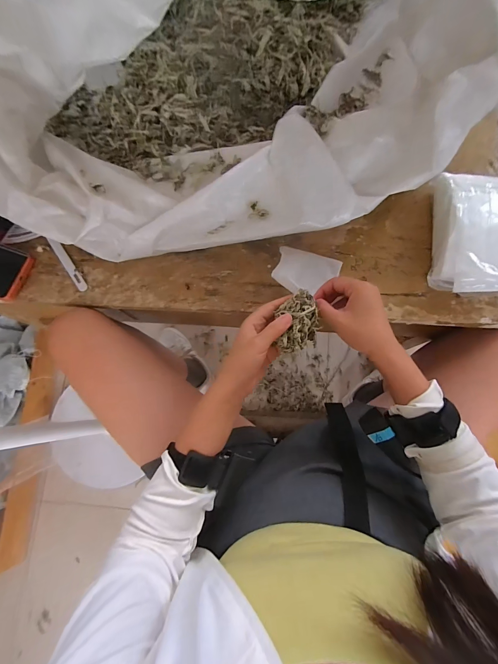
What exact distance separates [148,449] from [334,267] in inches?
15.73

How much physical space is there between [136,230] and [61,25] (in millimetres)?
199

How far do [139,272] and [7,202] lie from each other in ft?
0.549

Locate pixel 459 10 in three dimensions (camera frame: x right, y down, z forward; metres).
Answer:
(0.208, -0.313, 0.304)

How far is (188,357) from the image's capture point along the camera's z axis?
785 mm

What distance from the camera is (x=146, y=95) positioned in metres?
0.489

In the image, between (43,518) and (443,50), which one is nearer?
(443,50)

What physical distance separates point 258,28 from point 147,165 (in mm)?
240

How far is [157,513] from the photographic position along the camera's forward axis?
302 mm

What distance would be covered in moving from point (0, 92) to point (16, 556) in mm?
1082

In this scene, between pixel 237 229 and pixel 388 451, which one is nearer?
pixel 388 451

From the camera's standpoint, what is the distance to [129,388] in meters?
0.439

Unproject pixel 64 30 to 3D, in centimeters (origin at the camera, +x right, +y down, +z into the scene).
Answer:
(-19.0, -31.0, 34.2)

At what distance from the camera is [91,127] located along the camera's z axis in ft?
1.706

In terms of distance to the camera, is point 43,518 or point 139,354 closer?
point 139,354

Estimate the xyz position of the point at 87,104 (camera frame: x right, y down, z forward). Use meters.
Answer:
(-0.269, -0.379, 0.544)

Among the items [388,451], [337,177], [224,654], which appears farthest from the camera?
[337,177]

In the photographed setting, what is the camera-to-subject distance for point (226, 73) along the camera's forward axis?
0.483 metres

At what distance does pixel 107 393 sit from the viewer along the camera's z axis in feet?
1.374

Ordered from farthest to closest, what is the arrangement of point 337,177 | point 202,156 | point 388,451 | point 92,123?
point 92,123 > point 202,156 > point 337,177 > point 388,451

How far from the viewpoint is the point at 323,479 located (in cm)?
35.6

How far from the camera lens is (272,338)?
1.081ft

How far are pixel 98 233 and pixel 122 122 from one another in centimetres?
18.2
